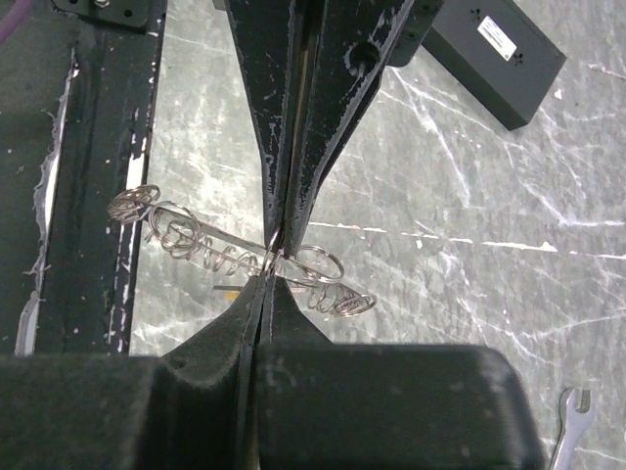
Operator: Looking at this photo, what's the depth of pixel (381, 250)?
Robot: Roughly 40.3 centimetres.
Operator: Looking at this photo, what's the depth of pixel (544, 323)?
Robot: Roughly 46.7 centimetres.
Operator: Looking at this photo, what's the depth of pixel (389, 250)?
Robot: Roughly 40.6 centimetres.
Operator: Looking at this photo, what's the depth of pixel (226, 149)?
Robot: Roughly 35.7 centimetres.
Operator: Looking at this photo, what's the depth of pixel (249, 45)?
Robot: Roughly 10.9 centimetres.
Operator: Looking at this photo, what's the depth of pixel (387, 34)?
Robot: Roughly 10.2 centimetres.
